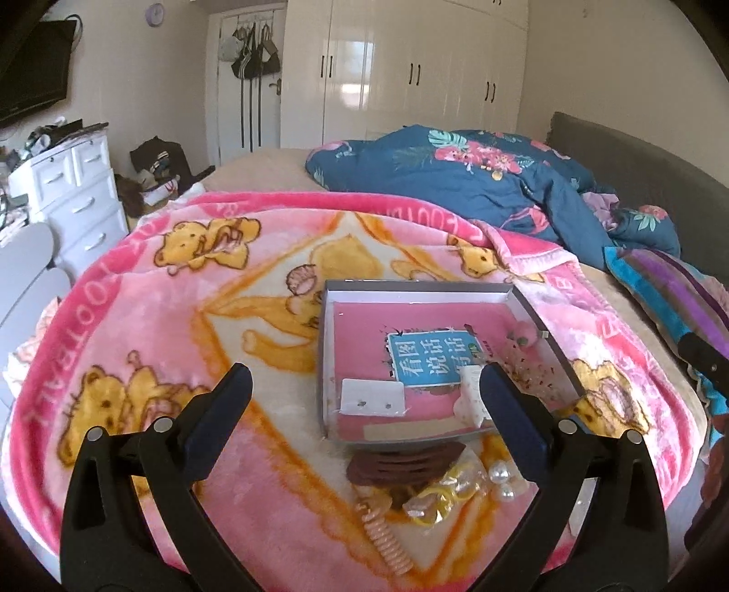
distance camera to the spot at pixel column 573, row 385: 26 centimeters
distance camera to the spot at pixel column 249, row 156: 126 centimeters
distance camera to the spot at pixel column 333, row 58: 183 centimeters
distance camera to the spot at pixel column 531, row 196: 61 centimeters
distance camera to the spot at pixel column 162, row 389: 24 centimeters
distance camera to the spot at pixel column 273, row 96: 240 centimeters
